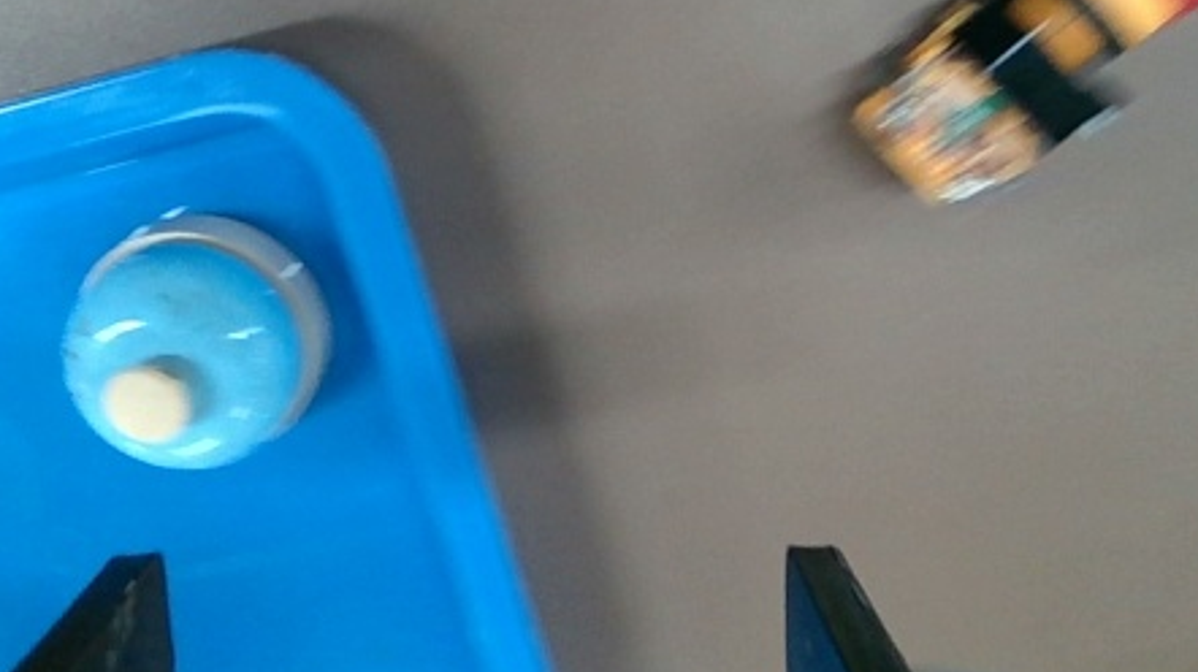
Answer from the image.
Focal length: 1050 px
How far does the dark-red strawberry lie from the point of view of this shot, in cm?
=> Not in the image
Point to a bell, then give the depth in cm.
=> (193, 340), 24.8 cm
